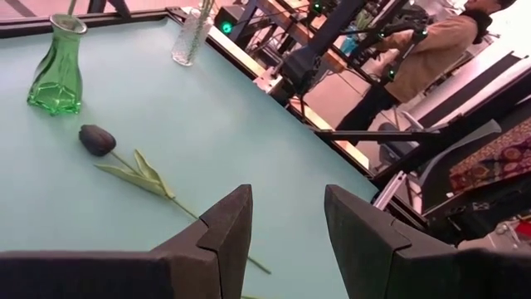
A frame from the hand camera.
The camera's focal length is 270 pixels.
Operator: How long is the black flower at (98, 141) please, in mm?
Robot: 48 mm
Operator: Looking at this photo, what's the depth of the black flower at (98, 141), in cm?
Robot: 35.0 cm
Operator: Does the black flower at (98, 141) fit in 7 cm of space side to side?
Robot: Yes
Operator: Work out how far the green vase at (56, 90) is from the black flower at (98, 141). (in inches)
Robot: 3.5 in
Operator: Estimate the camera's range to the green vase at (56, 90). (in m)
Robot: 0.353 m
